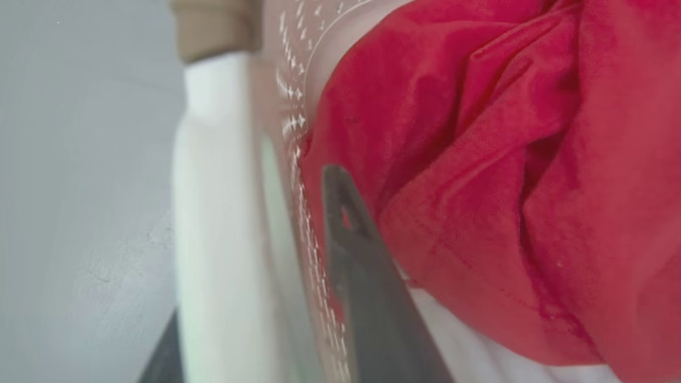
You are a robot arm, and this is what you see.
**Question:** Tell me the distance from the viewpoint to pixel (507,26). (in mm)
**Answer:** Around 190 mm.

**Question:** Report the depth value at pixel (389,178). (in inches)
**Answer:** Roughly 7.2 in from the viewpoint.

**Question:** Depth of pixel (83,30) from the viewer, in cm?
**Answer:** That's 24.9 cm.

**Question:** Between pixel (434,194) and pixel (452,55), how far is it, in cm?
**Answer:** It's about 6.6 cm.

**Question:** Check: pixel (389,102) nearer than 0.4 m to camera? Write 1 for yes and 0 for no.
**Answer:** 1

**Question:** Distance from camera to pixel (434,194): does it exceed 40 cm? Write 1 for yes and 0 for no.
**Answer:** 0

